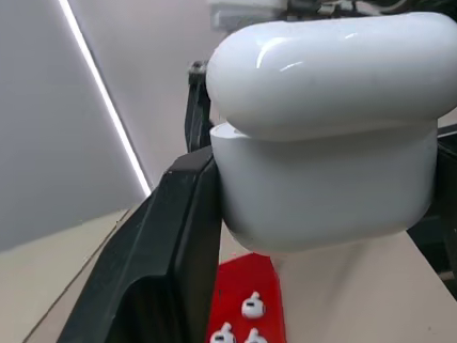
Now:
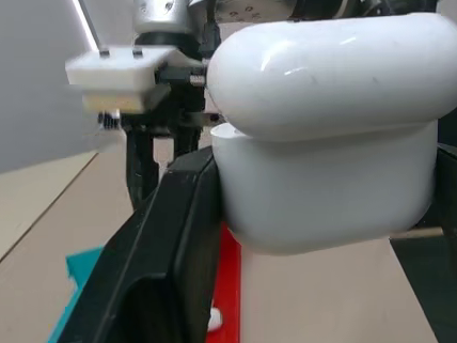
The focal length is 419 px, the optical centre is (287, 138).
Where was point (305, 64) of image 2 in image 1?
moved
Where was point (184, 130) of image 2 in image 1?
hidden
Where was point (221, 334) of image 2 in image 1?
out of view
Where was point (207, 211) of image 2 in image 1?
on the gripper
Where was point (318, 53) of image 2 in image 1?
moved
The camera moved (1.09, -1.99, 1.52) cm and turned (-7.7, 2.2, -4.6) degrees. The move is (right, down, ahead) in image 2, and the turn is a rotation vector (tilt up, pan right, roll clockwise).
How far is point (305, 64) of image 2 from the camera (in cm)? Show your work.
In image 1: it moved, so can't triangulate
Estimated depth: about 7.0 cm
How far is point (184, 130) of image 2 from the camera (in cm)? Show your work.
In image 1: hidden, so can't triangulate
Estimated depth: about 27.6 cm
